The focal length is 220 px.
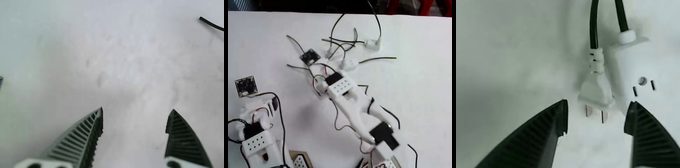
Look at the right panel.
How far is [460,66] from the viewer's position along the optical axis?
6.42 inches

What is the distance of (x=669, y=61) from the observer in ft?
0.51

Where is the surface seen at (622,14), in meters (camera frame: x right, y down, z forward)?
(0.035, -0.044, 0.139)

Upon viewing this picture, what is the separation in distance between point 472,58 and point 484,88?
23mm

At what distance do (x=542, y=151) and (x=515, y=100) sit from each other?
76 mm

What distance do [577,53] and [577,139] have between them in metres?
0.06

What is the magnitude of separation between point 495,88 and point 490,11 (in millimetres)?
54

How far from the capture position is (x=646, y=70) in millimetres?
143

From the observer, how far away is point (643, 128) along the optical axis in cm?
10.4

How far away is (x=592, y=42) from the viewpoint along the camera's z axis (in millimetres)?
145

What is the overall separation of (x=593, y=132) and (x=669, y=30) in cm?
9.3

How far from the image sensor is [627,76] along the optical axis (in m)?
0.14

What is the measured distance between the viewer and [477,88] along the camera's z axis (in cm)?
16.5

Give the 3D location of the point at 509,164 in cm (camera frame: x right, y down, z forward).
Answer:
(-2.2, 3.1, 8.8)

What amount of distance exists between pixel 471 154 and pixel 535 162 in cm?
10.3

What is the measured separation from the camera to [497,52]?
16.1cm

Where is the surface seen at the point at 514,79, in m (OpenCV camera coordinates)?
(-0.039, -0.003, 0.163)

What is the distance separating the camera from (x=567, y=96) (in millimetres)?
163
